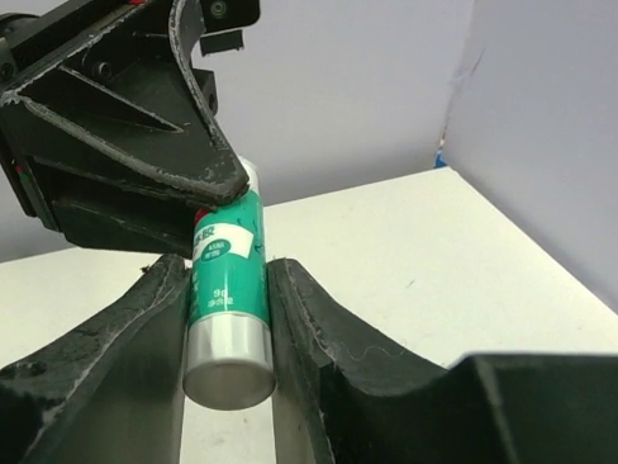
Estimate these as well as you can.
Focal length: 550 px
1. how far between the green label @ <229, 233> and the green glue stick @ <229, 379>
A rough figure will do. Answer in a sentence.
The 3D distance between the green label @ <229, 233> and the green glue stick @ <229, 379> comes to 4 cm.
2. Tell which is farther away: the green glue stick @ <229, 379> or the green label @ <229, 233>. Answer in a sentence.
Of the green glue stick @ <229, 379> and the green label @ <229, 233>, the camera is farther from the green label.
